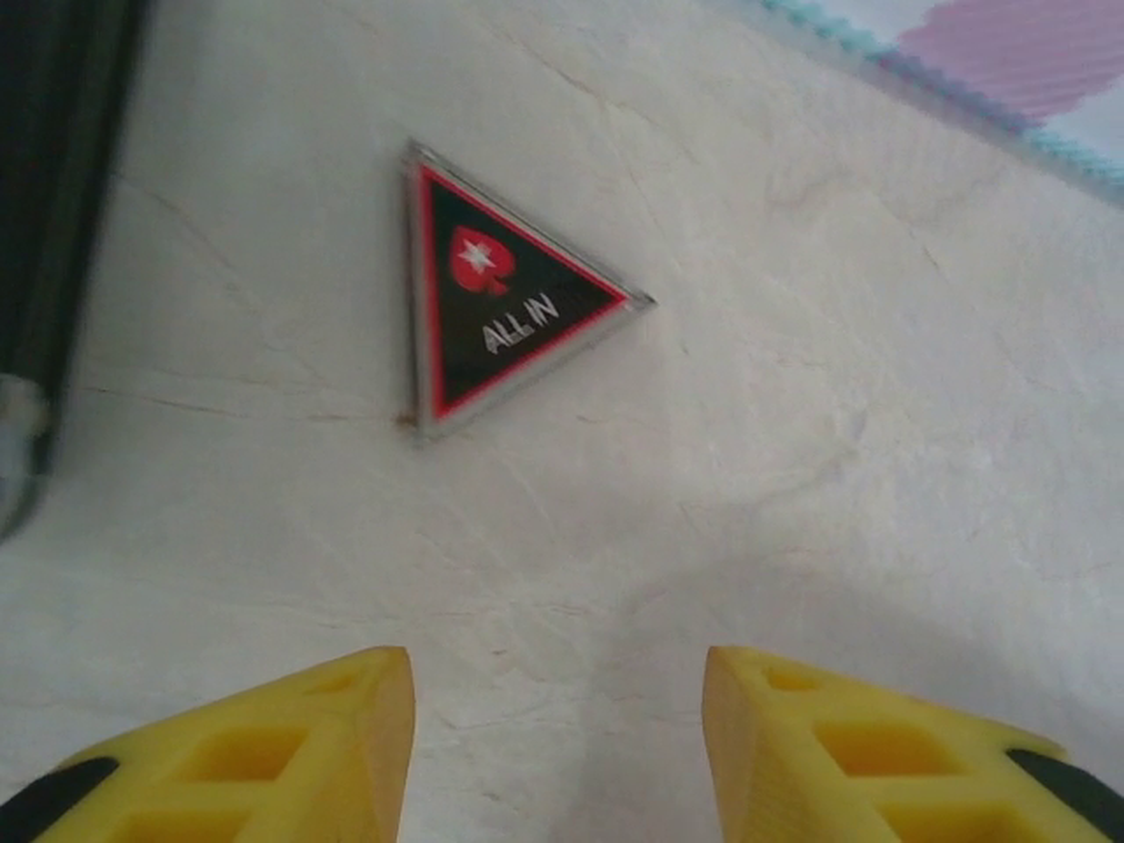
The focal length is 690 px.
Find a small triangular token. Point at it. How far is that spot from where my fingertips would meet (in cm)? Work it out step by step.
Where the fingertips would meet: at (557, 684), depth ≈ 9.3 cm
Small triangular token: at (510, 302), depth ≈ 15.8 cm
Ahead = object depth - fingertip depth = 15.8 - 9.3 = 6.5 cm
Right of the fingertips ≈ -1.0 cm
Down from the fingertips ≈ -6.3 cm
Distance = √(ahead² + right² + down²) = √(6.5² + (-1.0)² + (-6.3)²) = 9.1 cm
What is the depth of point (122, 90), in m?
0.120
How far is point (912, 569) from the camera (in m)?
0.208
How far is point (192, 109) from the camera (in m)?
0.143
